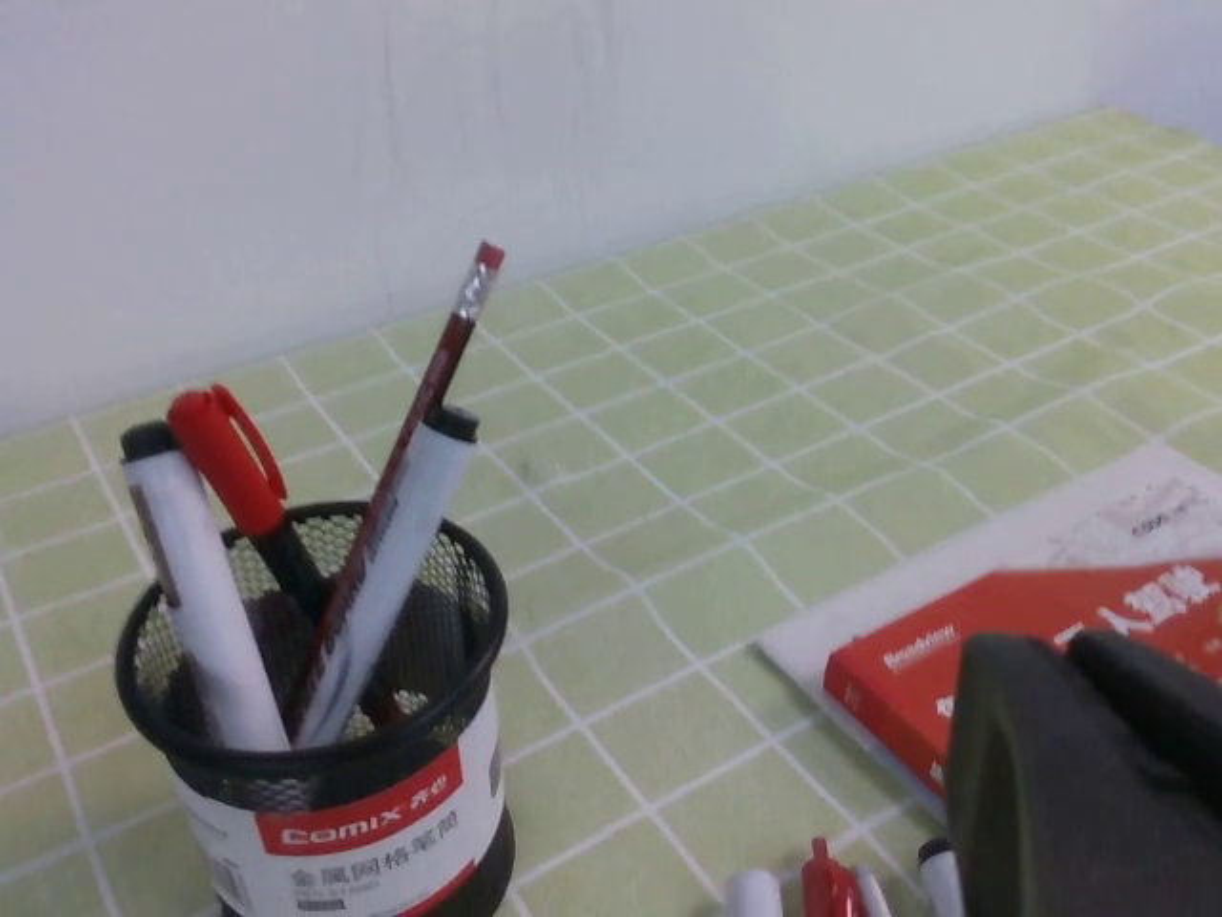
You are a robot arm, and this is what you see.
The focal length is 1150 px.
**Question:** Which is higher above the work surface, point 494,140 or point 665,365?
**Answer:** point 494,140

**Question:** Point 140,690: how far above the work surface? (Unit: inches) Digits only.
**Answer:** 3.8

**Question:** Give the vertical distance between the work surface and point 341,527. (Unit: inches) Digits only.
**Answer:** 3.6

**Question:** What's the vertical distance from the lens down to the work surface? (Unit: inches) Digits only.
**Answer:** 11.4

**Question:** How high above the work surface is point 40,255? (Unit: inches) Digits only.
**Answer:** 2.9

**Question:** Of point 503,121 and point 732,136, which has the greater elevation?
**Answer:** point 503,121

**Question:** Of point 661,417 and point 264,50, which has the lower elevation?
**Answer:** point 661,417

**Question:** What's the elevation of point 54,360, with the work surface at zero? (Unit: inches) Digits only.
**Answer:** 0.9

